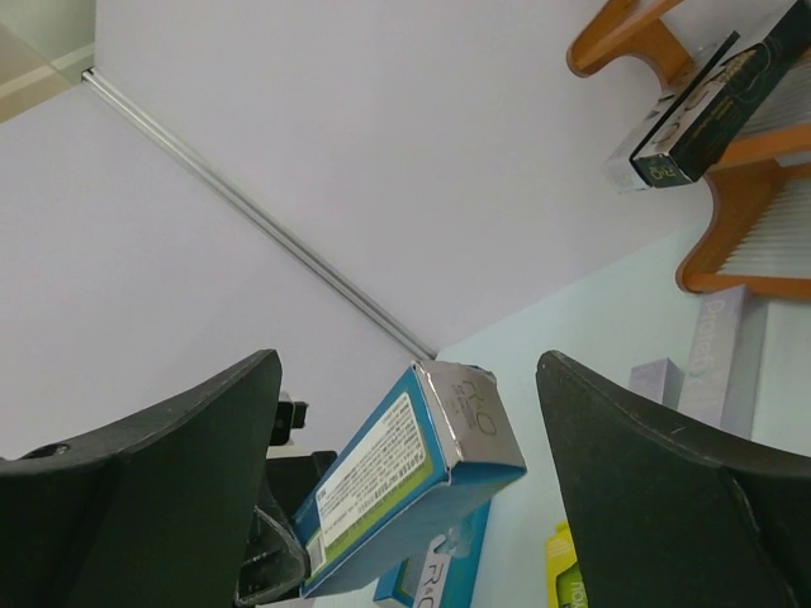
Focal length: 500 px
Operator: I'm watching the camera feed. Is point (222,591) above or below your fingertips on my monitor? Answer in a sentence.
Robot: In the image, point (222,591) is below the fingertips.
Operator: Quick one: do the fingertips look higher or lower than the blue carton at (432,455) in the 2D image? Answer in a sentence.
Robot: The fingertips are higher in the 2D image.
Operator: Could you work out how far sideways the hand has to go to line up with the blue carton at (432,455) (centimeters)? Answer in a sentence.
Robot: Lining my fingers up with the blue carton at (432,455) takes a sideways move of 0.9 cm right.
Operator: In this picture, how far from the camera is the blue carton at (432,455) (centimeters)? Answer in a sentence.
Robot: The camera sees the blue carton at (432,455) at a depth of 18.1 cm.
